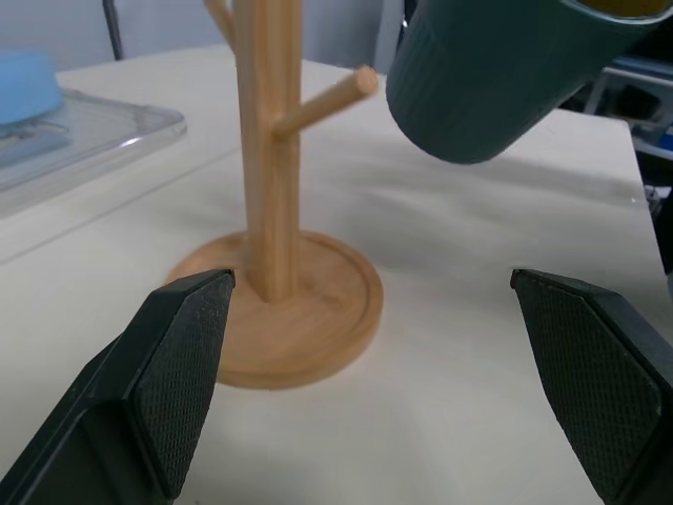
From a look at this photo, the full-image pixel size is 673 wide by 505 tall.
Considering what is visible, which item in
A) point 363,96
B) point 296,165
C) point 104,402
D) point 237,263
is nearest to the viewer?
point 104,402

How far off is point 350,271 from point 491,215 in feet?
0.545

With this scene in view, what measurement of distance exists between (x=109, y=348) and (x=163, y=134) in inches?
16.73

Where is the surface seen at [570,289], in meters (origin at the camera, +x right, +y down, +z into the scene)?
(0.045, 0.007, 0.079)

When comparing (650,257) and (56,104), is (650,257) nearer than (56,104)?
Yes

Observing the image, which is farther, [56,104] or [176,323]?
[56,104]

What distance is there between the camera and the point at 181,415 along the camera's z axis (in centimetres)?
6.9

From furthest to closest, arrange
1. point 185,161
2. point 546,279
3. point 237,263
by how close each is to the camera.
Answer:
point 185,161
point 237,263
point 546,279

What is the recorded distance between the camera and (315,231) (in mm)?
321

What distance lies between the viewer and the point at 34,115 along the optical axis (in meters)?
0.427

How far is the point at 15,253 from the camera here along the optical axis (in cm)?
28.1

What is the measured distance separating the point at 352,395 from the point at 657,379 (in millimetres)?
159

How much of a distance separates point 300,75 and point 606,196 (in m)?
0.377

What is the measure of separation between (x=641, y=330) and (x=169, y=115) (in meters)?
0.504

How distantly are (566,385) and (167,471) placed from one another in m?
0.072

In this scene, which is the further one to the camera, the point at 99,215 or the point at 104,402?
the point at 99,215

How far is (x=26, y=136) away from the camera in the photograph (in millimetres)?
410

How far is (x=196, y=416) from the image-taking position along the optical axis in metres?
0.075

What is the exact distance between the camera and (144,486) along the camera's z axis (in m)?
0.063

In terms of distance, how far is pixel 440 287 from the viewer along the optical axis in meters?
0.276

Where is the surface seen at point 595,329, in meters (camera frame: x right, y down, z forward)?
(0.044, 0.013, 0.070)

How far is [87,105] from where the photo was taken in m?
0.496

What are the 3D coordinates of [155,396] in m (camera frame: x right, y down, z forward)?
(-0.027, 0.021, 0.061)
